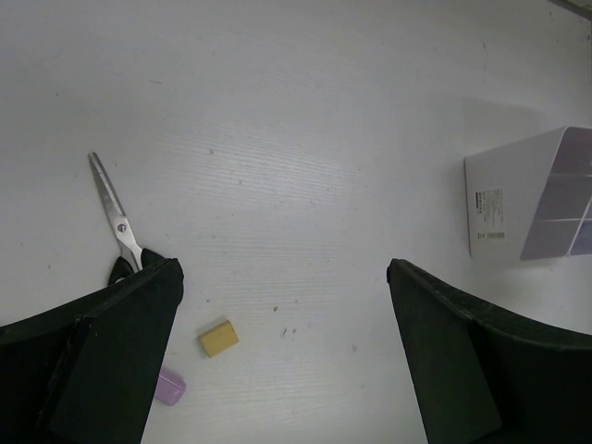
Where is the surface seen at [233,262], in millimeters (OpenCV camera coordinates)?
(-65, 35, 364)

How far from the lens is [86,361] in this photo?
0.082 m

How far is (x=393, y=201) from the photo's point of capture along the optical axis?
1.459 ft

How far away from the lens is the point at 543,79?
0.572 meters

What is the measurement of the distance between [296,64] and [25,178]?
285mm

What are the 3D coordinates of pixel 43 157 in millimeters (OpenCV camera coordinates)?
(-217, -59, 304)

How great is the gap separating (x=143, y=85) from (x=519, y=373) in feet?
1.209

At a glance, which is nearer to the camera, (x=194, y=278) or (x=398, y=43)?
(x=194, y=278)

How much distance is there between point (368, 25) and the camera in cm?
44.3

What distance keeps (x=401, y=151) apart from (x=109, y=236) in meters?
0.343

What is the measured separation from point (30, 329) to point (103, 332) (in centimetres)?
1.6

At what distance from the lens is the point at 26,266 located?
0.970 feet

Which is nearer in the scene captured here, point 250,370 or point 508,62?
point 250,370

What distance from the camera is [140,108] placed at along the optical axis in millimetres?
336

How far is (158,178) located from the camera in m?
0.340

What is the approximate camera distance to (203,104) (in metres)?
0.359

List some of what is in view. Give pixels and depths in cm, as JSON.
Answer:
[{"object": "table", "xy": [282, 272], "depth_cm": 38.4}, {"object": "box", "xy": [527, 208], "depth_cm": 41.2}, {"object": "small yellow-tan eraser", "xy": [219, 338], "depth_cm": 34.4}]

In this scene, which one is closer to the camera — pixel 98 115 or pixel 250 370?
pixel 98 115
